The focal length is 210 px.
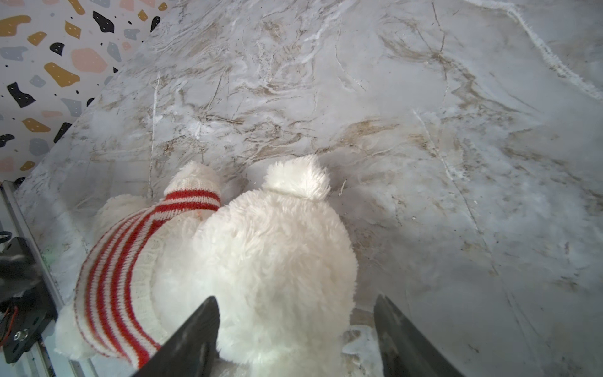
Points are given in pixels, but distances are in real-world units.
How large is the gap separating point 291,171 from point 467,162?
173 mm

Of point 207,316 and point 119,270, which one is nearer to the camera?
point 207,316

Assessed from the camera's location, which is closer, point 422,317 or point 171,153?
point 422,317

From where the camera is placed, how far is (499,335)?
0.512 ft

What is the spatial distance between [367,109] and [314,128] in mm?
69

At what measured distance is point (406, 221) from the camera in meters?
0.202

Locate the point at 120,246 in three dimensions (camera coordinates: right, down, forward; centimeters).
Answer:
(-14.0, 4.5, 16.9)

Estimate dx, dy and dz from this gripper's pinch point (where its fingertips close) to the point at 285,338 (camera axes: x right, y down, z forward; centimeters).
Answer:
(-0.5, 3.0, 2.6)

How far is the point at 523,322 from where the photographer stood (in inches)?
6.10

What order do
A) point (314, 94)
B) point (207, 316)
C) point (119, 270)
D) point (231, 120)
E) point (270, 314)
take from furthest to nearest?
point (231, 120), point (314, 94), point (119, 270), point (270, 314), point (207, 316)

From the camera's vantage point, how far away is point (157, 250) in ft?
0.519

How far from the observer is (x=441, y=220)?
0.194 meters

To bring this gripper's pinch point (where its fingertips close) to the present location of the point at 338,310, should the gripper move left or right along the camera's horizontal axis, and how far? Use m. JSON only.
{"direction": "right", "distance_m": 0.026}

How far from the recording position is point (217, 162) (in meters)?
0.303

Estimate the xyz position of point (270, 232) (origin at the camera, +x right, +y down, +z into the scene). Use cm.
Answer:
(-1.6, 2.8, 13.4)

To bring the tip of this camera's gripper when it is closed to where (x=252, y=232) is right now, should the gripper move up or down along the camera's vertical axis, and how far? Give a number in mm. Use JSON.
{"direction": "up", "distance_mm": 23}

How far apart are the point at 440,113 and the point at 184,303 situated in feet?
0.944

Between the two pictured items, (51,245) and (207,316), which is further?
(51,245)

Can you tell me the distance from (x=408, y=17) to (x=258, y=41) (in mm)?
242

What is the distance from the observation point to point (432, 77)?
25.1 cm

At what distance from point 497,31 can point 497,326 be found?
29.2 centimetres

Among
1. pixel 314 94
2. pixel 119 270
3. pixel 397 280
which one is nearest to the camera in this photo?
pixel 119 270

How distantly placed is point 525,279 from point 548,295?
1.5cm

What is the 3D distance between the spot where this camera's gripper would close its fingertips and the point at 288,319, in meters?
0.033

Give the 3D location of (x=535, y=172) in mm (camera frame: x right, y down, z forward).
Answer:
(209, -11, 186)

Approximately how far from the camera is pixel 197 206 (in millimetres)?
189

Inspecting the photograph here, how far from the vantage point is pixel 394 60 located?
27.6cm
